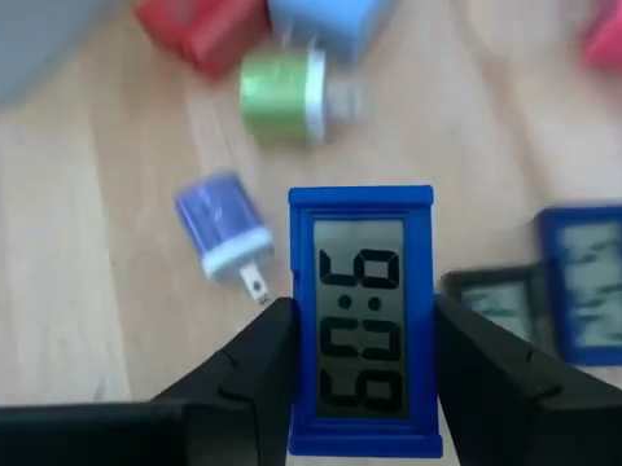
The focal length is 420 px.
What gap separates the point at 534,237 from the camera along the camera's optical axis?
211mm

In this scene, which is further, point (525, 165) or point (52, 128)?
point (52, 128)

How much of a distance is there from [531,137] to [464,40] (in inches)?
2.91

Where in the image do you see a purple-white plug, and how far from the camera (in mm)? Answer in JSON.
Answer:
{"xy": [219, 233], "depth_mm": 192}

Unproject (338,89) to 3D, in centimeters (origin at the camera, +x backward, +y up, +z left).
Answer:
(-24.6, 8.3, -1.6)

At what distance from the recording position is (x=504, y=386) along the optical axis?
65mm

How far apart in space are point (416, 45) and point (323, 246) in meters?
0.20

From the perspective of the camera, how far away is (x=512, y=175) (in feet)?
0.73

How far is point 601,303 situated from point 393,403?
0.14m

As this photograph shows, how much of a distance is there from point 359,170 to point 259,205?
58 millimetres

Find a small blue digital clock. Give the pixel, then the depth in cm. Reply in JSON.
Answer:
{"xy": [362, 298], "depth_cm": 9.6}

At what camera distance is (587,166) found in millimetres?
220

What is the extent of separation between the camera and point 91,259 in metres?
0.23

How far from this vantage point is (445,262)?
21.2cm

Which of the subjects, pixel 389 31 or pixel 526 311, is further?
pixel 389 31

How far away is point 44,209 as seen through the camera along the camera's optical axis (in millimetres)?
241

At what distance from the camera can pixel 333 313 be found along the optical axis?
96mm

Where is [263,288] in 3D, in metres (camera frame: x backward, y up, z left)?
(-0.195, -0.026, 0.022)

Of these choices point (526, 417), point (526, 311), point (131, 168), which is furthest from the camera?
point (131, 168)
